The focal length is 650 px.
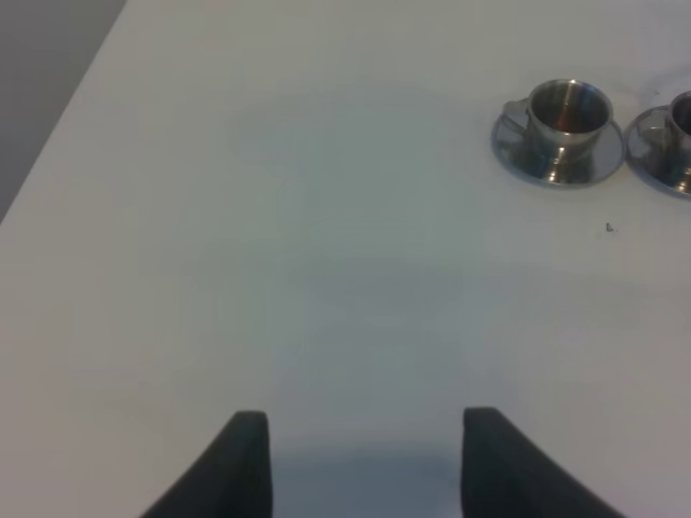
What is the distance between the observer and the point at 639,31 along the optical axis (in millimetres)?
461

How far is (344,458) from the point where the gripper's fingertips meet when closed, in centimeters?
17.8

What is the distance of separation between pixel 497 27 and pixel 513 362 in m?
0.259

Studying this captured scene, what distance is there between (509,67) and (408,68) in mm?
67

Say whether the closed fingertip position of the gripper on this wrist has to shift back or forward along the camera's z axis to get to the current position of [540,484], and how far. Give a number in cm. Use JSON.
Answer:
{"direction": "back", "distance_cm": 3.3}

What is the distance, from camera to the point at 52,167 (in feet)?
1.275

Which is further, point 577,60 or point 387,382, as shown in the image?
point 577,60

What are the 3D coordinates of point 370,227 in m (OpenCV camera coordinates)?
(0.011, -0.020, 0.364)

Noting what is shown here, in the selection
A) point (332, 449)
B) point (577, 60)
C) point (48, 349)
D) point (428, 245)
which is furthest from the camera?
point (577, 60)

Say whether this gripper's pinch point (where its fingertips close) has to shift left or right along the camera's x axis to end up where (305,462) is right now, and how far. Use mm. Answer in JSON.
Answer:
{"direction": "left", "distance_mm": 24}

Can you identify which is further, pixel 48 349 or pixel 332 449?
pixel 48 349

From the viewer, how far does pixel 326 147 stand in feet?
1.305

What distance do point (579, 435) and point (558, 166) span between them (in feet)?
0.512

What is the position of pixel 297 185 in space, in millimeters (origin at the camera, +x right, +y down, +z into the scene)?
(-31, -46, 381)

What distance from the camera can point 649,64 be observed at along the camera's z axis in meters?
0.442

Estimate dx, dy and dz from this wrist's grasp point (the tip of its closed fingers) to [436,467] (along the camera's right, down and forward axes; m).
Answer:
(0.034, 0.060, 0.166)

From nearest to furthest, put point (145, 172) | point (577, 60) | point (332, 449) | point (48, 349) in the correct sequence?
1. point (332, 449)
2. point (48, 349)
3. point (145, 172)
4. point (577, 60)

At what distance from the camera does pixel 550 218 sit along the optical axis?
0.368m

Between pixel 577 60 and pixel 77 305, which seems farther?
pixel 577 60

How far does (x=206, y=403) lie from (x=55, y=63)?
33.6 cm

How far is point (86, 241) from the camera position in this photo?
1.176ft

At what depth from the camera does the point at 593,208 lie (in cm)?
37.2

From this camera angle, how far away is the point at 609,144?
0.381 metres

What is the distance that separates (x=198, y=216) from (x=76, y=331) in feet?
0.290

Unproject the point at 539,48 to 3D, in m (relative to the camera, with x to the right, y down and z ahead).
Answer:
(0.128, -0.147, 0.450)

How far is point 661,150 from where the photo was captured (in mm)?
372

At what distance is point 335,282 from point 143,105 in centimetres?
18.2
